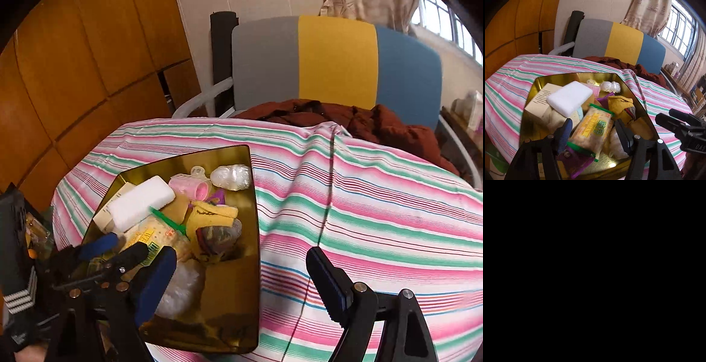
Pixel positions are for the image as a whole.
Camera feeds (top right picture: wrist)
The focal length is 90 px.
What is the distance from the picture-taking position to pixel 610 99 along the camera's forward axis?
0.201m

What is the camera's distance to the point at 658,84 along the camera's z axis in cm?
47.7

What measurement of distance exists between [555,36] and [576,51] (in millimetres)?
638

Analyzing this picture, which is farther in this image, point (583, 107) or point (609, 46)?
point (609, 46)

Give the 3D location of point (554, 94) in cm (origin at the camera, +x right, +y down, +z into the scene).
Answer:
(-7.6, -0.4, 15.4)

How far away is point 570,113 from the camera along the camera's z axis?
0.461 feet

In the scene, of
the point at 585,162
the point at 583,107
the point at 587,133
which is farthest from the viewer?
the point at 583,107

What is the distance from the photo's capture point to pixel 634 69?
2.452ft

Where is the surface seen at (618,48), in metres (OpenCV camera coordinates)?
(0.276, -0.525, 0.804)

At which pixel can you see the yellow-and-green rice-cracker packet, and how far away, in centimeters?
[592, 132], 13.7 centimeters

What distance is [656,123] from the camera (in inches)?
3.96

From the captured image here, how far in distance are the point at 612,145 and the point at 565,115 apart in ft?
0.331

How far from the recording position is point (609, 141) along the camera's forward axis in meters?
0.148

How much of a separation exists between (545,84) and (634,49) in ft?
3.105

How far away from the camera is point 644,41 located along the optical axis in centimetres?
69.9

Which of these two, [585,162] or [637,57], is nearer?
[585,162]

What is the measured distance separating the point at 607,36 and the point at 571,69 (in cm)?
71.1

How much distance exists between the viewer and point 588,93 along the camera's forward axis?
0.639 feet
